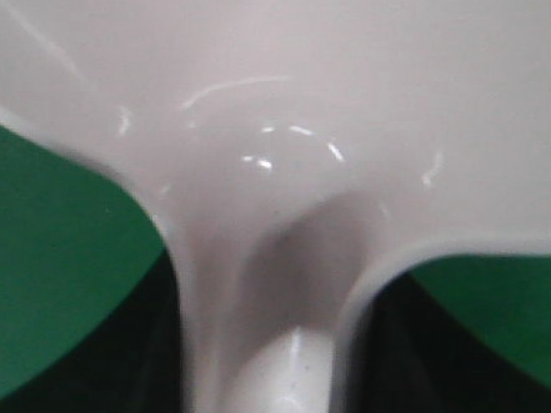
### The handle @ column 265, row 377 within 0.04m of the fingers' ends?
Yes.

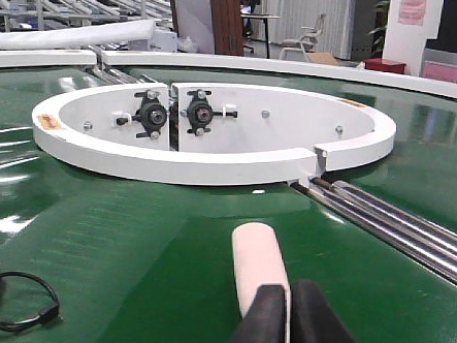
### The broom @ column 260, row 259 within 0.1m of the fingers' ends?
No.

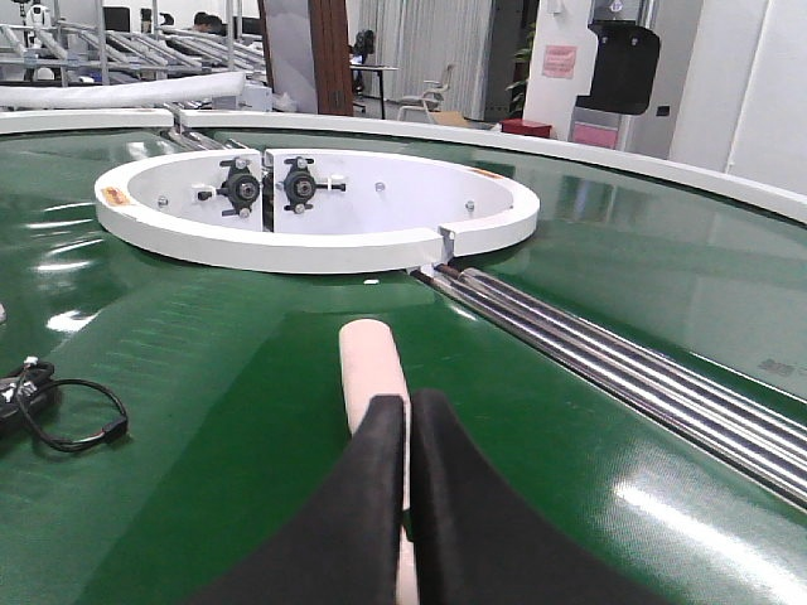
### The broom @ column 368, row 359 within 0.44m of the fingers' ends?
Yes.

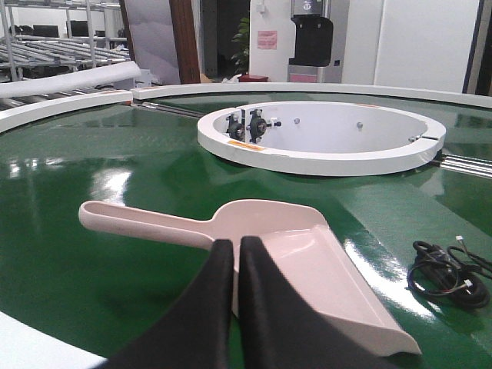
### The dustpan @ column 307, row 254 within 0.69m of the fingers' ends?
Yes.

